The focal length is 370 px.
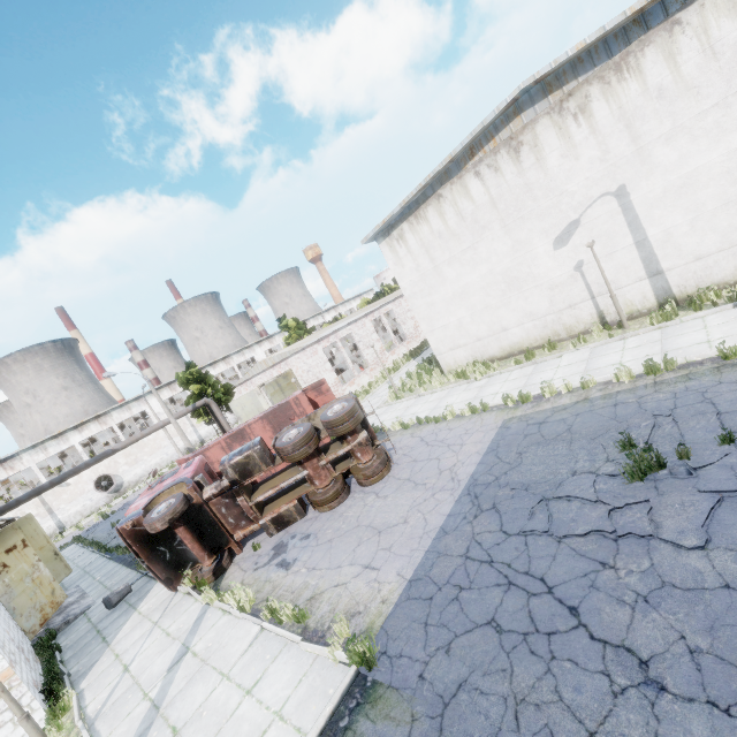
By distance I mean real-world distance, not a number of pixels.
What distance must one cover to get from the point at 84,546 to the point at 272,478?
2351cm

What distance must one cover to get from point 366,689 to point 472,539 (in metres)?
3.05

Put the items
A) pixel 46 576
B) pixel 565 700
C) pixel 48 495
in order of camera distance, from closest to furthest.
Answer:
pixel 565 700
pixel 46 576
pixel 48 495

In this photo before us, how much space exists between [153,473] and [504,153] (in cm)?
1716

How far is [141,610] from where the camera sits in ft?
38.9

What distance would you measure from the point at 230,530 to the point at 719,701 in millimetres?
11611

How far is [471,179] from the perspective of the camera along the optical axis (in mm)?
14648

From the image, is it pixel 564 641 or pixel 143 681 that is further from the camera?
pixel 143 681

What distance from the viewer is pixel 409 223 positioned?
666 inches

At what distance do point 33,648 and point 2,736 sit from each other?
5867mm

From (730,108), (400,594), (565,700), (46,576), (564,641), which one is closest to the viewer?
(565,700)

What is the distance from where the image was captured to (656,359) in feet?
32.8

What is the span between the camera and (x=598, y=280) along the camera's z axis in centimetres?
1363

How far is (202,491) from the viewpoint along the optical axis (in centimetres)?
1229

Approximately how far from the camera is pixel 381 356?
31.0m

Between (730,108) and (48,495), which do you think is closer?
(730,108)

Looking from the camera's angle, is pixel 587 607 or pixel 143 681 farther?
pixel 143 681

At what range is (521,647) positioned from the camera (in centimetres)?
487

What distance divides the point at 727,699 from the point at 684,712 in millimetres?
397

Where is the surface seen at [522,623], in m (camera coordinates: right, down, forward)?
(2.15, 3.57, 5.16)

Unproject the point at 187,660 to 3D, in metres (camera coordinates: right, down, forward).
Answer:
(-4.06, 6.54, 8.25)

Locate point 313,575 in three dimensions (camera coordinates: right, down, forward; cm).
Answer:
(-131, 495, 882)

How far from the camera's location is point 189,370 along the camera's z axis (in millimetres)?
35406
